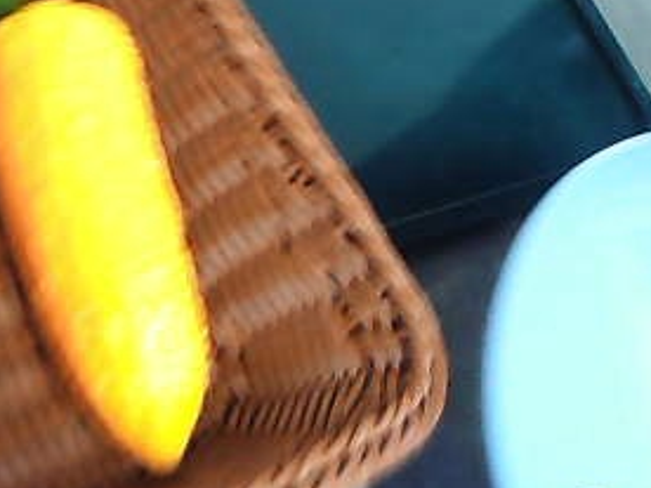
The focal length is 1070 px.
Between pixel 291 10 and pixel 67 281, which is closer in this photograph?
pixel 67 281

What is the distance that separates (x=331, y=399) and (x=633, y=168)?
142 mm

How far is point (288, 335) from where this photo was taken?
0.326 meters

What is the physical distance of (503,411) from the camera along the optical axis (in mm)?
329

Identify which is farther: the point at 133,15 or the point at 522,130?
the point at 522,130

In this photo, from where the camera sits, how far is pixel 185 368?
28.4 centimetres

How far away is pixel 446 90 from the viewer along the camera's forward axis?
466mm

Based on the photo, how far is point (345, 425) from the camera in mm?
292

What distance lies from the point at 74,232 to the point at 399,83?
206mm

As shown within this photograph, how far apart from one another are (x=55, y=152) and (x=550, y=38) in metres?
0.303

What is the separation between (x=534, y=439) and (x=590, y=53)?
0.808ft

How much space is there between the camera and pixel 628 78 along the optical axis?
52.7 centimetres

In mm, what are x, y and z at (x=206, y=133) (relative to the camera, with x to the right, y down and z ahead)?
(-38, -35, 337)

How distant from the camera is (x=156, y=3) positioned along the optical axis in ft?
1.129

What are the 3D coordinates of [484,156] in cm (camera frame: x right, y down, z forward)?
(6.7, -3.7, 45.6)

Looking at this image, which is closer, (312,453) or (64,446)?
(312,453)

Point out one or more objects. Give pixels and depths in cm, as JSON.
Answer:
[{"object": "flat black tray", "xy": [432, 53], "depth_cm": 47.4}, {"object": "basket", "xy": [312, 298], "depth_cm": 32.2}, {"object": "corn", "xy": [90, 253], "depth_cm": 28.2}]

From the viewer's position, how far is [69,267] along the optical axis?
28.2 cm
